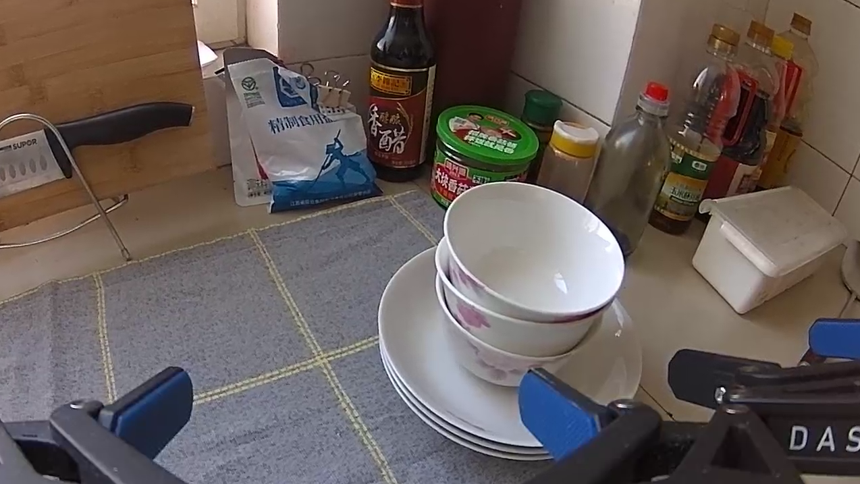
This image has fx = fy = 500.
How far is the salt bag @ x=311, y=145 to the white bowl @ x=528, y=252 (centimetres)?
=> 24.9 cm
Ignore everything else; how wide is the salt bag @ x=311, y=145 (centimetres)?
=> 11.2 cm
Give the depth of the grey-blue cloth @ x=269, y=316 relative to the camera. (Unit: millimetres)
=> 383 mm
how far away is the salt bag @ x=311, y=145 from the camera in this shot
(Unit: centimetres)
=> 48.0 cm
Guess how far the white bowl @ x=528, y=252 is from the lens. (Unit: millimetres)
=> 316 mm
